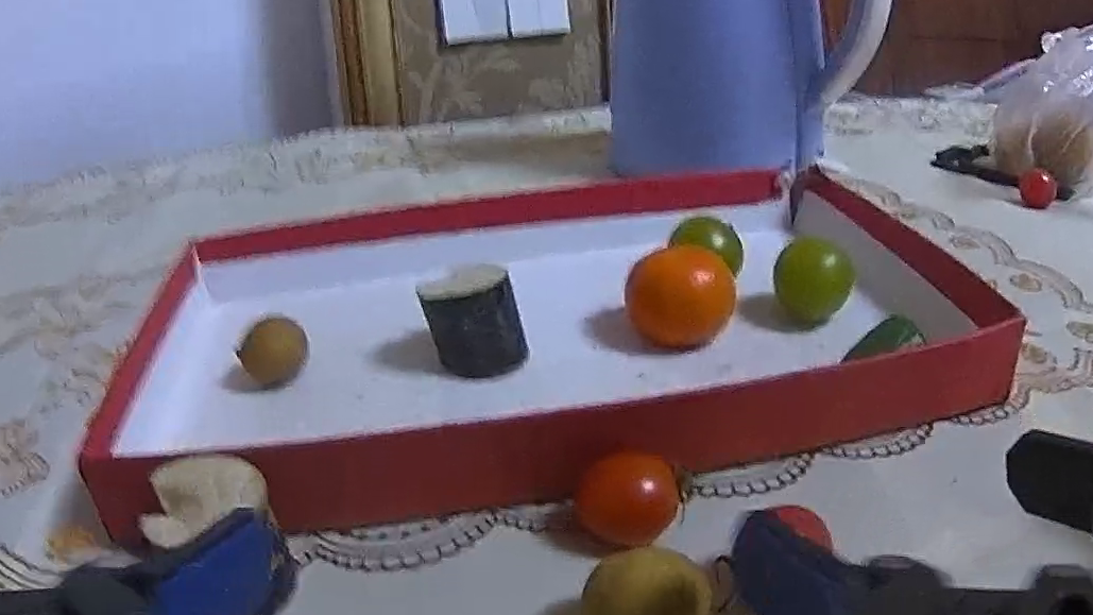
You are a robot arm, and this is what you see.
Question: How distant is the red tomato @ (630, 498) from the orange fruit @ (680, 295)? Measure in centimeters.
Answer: 11.1 centimetres

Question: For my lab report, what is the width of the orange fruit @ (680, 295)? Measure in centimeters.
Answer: 4.4 centimetres

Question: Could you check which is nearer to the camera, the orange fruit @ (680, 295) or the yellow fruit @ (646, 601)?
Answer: The yellow fruit

